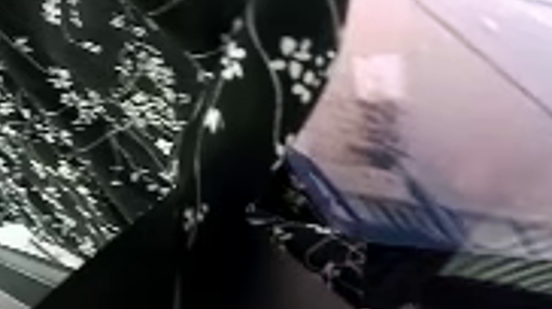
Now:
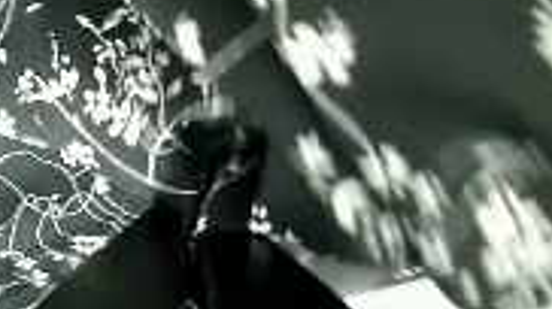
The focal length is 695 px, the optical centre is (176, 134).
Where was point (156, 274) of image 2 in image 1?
on the gripper
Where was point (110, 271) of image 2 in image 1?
on the gripper
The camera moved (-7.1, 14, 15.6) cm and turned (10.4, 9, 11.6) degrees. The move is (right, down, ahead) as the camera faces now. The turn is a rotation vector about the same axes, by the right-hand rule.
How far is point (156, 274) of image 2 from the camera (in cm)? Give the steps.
Same point in image 1: it moves with the camera, so can't triangulate
Depth ~ 11.5 cm
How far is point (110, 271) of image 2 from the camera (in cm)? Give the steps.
Same point in image 1: it moves with the camera, so can't triangulate
Depth ~ 11.5 cm
